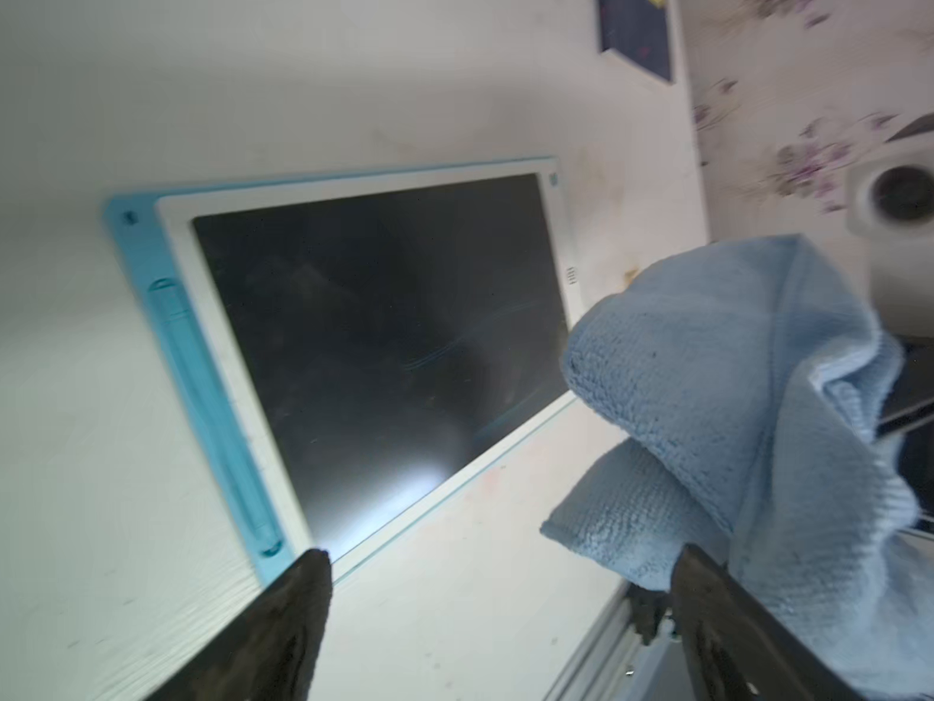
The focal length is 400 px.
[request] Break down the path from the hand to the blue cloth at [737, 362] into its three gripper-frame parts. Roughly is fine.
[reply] 9 centimetres to the right, then 2 centimetres up, then 6 centimetres forward
